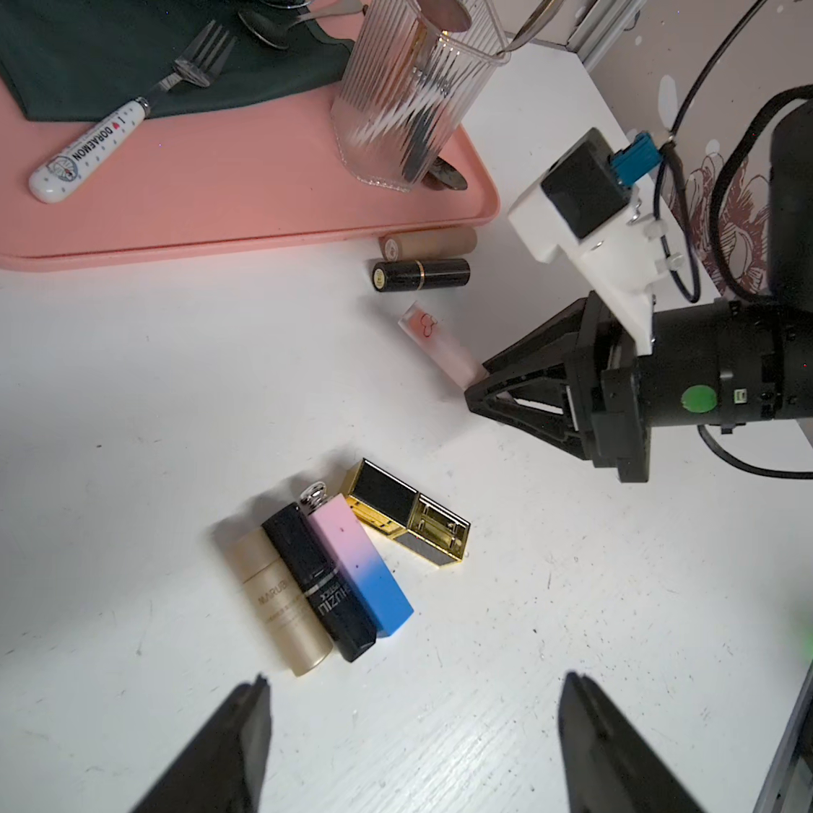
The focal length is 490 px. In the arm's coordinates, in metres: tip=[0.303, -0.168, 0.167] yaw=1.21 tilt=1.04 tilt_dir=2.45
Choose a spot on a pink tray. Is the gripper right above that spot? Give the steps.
Pink tray: pixel (167, 203)
Where the gripper would land: (245, 697)
Error right in the image: about -0.084 m
Error up in the image: about 0.236 m
Image right, in the arm's axes = (cos(yaw), sin(yaw)) = (cos(1.21), sin(1.21)) = (0.353, 0.936)
Image up, in the arm's axes = (-sin(yaw), cos(yaw)) = (-0.936, 0.353)
Move = error right * image right + error up * image up = -0.084 * (0.353, 0.936) + 0.236 * (-0.936, 0.353) = (-0.251, 0.005) m
Goal = tip + move = (0.303, -0.168) + (-0.251, 0.005) = (0.052, -0.163) m
Distance to move = sqrt((-0.251)^2 + 0.005^2) = 0.251 m
Lined up (within 0.02 m)? 0.251 >= 0.02, so no
